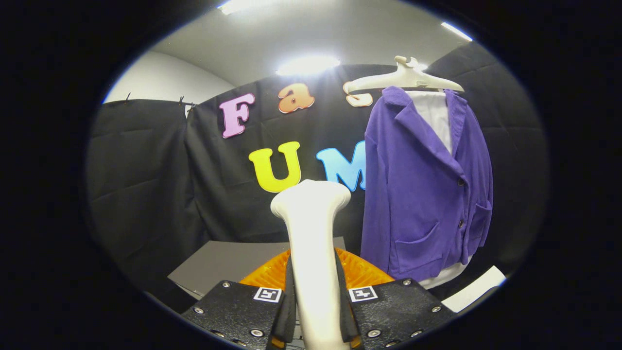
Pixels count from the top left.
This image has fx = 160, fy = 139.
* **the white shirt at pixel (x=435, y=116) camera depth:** 10.7 in
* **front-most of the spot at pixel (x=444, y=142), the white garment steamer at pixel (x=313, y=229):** the white garment steamer at pixel (x=313, y=229)
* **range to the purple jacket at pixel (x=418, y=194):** 11.7 in
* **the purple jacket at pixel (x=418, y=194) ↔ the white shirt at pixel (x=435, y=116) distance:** 8.8 in
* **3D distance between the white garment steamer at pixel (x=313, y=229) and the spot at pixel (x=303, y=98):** 39.2 in
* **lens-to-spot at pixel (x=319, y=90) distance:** 34.2 in
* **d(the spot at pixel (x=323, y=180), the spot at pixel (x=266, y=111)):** 24.6 in
